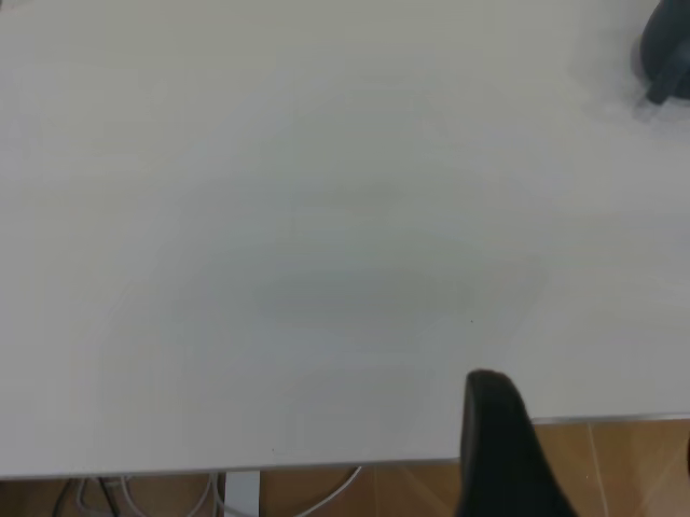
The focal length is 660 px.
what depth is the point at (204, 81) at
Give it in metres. ~0.575 m
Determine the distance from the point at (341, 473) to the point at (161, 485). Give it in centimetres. ~32.7 cm
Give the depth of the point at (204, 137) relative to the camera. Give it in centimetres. ~55.0 cm
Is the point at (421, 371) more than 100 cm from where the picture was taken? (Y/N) N
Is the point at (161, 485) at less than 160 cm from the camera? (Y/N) Y
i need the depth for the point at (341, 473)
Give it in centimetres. ~119.7 cm
